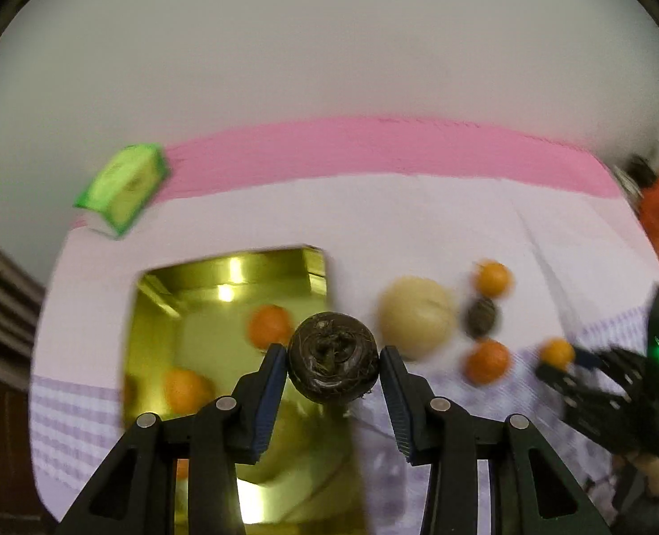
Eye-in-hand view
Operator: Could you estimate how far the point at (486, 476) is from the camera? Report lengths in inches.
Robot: 6.0 inches
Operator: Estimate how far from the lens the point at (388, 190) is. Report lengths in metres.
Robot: 0.322 metres
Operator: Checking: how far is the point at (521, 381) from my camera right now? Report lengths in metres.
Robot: 0.197 metres
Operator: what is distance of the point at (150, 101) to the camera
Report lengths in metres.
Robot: 0.310 metres
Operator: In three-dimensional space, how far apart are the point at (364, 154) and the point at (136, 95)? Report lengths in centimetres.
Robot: 37.9 centimetres
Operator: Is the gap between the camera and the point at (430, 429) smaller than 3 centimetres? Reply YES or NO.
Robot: NO
